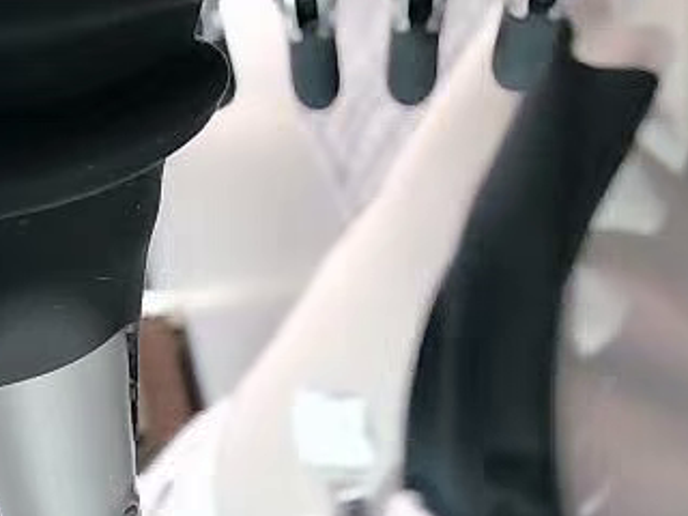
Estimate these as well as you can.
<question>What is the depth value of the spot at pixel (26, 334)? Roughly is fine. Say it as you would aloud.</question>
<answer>sixty-seven millimetres</answer>
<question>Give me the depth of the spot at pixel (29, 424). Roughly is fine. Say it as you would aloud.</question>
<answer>seventy-one millimetres</answer>
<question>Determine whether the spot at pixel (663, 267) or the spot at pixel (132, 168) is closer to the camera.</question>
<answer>the spot at pixel (132, 168)</answer>
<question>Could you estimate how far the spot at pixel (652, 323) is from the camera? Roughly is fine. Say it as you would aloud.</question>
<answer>four hundred eighteen millimetres</answer>
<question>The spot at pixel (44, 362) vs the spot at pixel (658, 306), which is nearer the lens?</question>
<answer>the spot at pixel (44, 362)</answer>
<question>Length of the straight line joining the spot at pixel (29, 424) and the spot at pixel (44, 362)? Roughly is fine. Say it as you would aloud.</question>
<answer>eight millimetres</answer>
